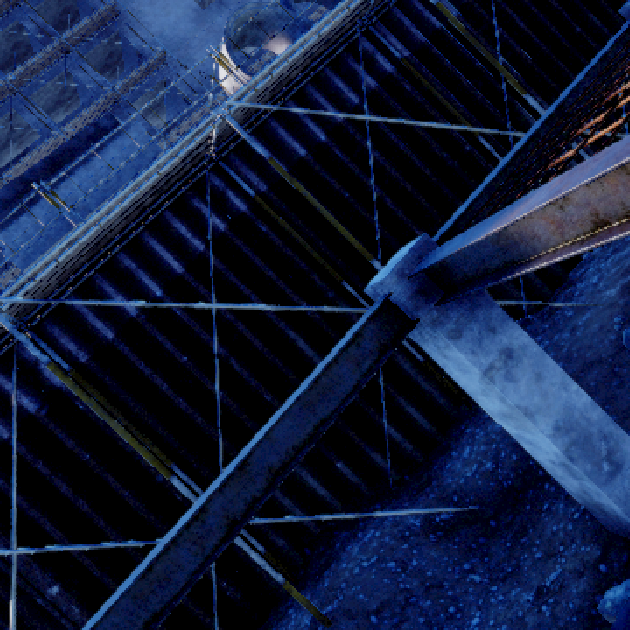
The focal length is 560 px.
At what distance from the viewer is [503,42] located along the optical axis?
37.1 ft

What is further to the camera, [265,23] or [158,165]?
[265,23]

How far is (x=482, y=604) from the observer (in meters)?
6.50

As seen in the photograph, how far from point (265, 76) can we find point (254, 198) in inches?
75.7

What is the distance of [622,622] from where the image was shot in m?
4.08

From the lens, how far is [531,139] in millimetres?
5954

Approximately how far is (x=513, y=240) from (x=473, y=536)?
16.6 feet

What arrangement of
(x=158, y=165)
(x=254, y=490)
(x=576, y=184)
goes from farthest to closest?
(x=158, y=165), (x=254, y=490), (x=576, y=184)

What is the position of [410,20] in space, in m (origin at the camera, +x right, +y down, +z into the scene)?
(1.87, -5.80, 10.95)

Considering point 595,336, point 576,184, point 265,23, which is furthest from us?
point 265,23

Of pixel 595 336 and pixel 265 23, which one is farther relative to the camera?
pixel 265 23

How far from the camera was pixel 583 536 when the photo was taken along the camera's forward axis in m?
6.10

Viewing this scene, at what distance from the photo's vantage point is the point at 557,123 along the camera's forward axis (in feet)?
19.1

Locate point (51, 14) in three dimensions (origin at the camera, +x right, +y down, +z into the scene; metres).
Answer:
(-16.82, -19.20, 35.27)

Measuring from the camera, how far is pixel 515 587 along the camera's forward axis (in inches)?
253

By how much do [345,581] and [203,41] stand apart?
35500 mm

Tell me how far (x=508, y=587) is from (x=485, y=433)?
2.57 metres

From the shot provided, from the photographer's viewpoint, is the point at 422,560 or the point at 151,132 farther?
the point at 151,132

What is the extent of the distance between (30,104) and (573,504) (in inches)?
1307

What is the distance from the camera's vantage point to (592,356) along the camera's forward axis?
321 inches

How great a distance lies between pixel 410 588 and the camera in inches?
279

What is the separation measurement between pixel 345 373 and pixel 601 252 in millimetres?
7564

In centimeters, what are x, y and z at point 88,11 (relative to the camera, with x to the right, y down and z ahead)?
(-1477, -1981, 3602)
